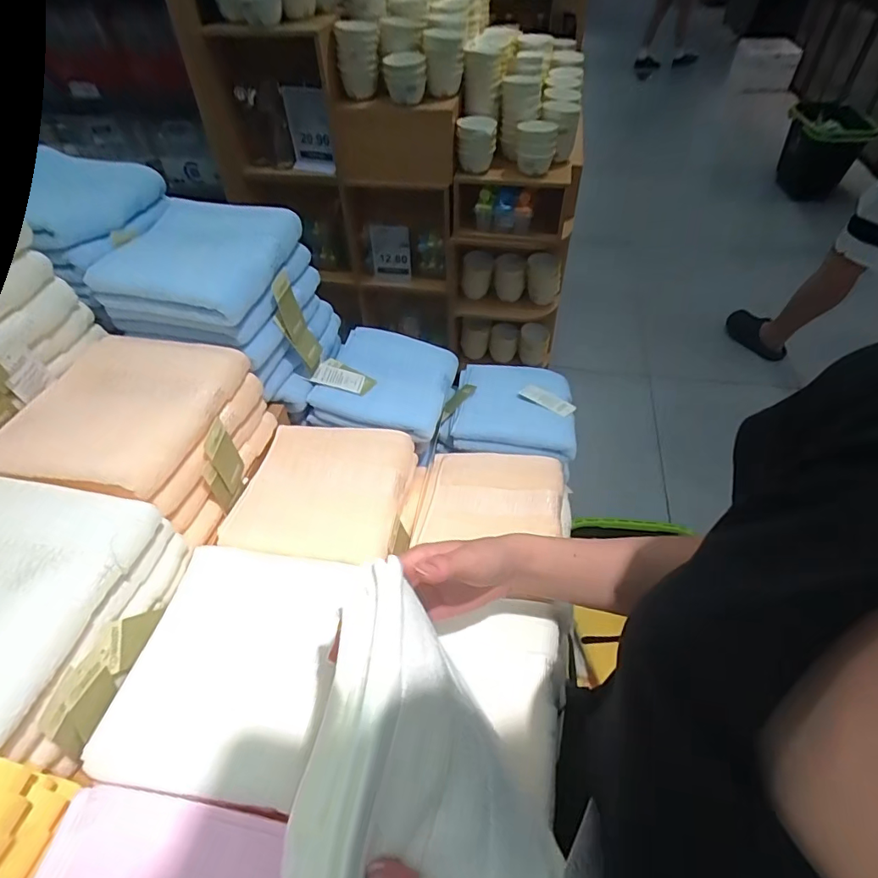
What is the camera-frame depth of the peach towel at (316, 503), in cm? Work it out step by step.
Edge pixels: (219, 527), (398, 525)
Physical size across the line of sight ≈ 19.2 cm
Apparent size = √((398 − 219)² + (527 − 525)²) = 179 px
Focal length ≈ 500 px
Depth = focal length × physical size / apparent size = 500 × 19.2 / 179 = 53.6 cm
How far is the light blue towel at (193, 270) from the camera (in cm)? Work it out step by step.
Edge pixels: (84, 281), (301, 223)
Physical size across the line of sight ≈ 25.2 cm
Apparent size = √((301 − 84)² + (281 − 223)²) = 225 px
Depth = focal length × physical size / apparent size = 500 × 25.2 / 225 = 56.0 cm
